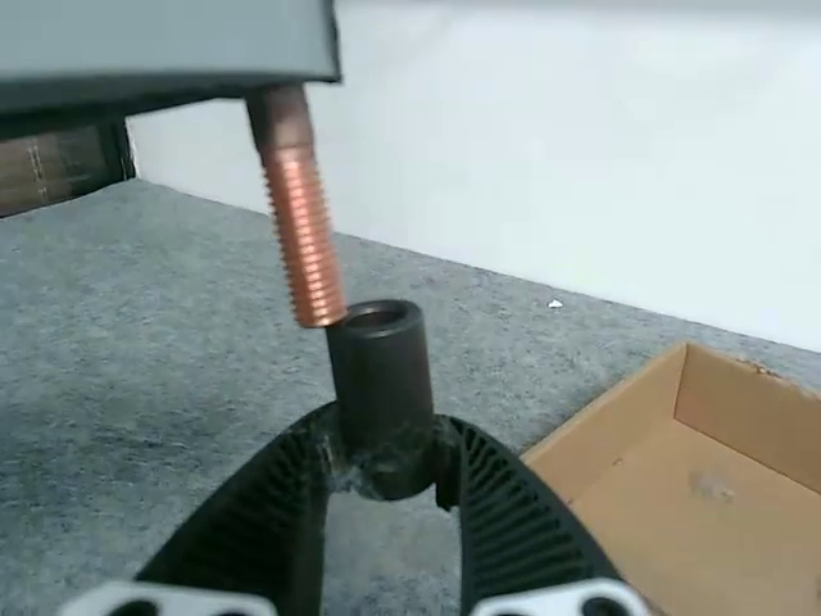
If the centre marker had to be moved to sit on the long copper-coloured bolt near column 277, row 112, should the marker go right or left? left
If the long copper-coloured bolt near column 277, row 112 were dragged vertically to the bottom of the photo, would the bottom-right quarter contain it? no
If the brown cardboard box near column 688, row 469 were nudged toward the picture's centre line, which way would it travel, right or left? left
